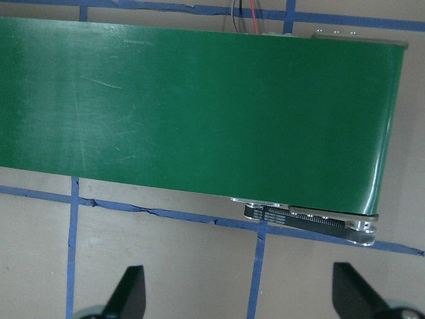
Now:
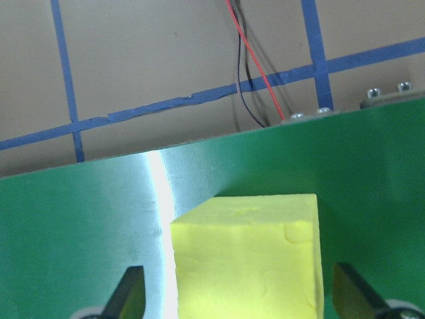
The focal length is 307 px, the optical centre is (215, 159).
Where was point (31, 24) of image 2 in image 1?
out of view
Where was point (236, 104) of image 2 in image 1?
[226, 23]
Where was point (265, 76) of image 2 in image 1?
[253, 9]
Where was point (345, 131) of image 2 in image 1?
[297, 47]
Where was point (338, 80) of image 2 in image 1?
[298, 27]
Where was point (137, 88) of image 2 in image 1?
out of view
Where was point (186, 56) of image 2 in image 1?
out of view
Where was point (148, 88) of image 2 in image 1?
out of view
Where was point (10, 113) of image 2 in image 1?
out of view
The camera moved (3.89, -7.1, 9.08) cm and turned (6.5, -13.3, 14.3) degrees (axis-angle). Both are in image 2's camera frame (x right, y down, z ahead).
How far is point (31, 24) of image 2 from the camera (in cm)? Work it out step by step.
Same point in image 1: out of view, so can't triangulate
Depth: about 28.9 cm
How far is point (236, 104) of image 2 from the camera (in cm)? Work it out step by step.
Same point in image 1: (226, 23)
Lens distortion: small
With the camera's turn undone = (226, 23) rotated by (-6.5, 13.3, -14.3) degrees = (267, 53)
Shift in y = 53 - 104 = -51 px
Pixels from centre = 53 - 159 = -106 px
Depth = (focal length * move down - pixels from centre * move ahead) / shift = (307 * (-7.1) - (-106) * 9.08) / (-51) = (-2179.7 - (-962.48)) / (-51) = -1217.22 / (-51) = 23.9 cm
